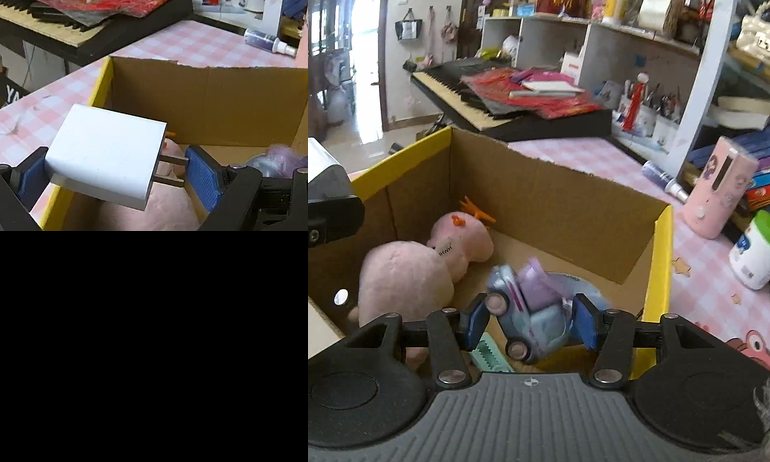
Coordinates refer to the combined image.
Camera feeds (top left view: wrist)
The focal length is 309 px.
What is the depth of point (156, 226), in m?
0.197
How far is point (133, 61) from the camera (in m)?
0.319
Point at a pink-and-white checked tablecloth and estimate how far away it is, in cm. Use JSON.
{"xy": [186, 44], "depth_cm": 61.1}
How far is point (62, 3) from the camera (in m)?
0.666
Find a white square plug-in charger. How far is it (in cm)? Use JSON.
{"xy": [107, 156], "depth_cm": 12.9}
